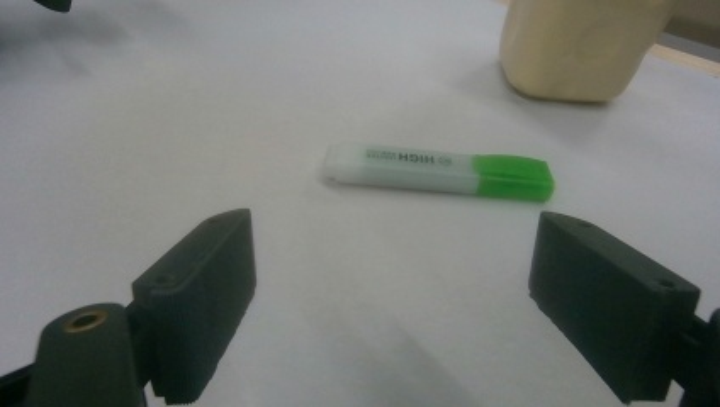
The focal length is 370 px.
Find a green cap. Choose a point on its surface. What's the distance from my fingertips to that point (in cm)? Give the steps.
Where the fingertips would meet: pixel (388, 224), depth ≈ 11.2 cm
Green cap: pixel (515, 178), depth ≈ 19.2 cm
Forward = object depth − fingertip depth = 19.2 − 11.2 = 8.0 cm
Right of the fingertips ≈ 7.3 cm
Down from the fingertips ≈ -1.9 cm
Straight-line distance = √(forward² + right² + down²) = √(8.0² + 7.3² + (-1.9)²) = 11.0 cm
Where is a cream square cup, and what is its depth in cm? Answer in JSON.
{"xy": [583, 44], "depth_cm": 23.2}
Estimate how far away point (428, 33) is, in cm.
34.9
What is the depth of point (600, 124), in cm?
25.3
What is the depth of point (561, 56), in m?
0.239
